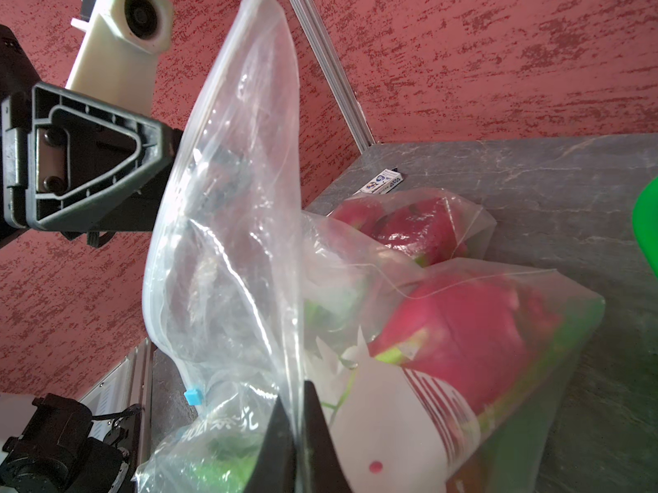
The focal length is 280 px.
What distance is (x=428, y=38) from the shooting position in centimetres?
47.8

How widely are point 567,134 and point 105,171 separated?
56.1 cm

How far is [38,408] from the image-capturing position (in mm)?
300

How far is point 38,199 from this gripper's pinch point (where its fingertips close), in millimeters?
143

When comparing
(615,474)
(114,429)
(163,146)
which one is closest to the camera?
(163,146)

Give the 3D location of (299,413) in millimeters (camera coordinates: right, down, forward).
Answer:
(-9, 43, 77)

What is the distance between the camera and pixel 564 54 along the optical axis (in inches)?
14.69

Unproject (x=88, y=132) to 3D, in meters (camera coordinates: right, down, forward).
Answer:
(-0.120, -0.053, 0.124)

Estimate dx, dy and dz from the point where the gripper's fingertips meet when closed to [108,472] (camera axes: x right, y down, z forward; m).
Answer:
(-0.290, 0.238, 0.253)

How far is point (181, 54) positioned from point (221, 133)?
60.0 cm

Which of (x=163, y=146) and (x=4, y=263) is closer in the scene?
(x=163, y=146)

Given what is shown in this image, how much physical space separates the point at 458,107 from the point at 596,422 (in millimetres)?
472

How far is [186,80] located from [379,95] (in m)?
0.427

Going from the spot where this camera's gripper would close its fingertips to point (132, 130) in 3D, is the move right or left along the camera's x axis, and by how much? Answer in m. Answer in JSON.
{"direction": "left", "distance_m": 0.073}

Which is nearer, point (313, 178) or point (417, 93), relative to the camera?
point (417, 93)

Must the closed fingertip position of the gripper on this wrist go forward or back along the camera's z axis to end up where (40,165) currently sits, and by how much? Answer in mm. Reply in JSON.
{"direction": "forward", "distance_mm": 17}

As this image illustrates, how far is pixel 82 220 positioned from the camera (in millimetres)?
119

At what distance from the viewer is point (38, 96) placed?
0.111m

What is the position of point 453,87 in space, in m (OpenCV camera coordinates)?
(0.215, -0.261, 0.510)

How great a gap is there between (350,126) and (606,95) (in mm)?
492

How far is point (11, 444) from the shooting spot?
26.4 centimetres

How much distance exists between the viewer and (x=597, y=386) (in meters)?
0.229

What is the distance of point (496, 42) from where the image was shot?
41.5 cm

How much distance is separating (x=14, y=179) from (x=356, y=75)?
68.0 cm

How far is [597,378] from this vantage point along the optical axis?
0.232 m

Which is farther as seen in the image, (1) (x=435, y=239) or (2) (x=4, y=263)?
(2) (x=4, y=263)

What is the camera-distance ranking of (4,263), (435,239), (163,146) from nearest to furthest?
(163,146), (435,239), (4,263)
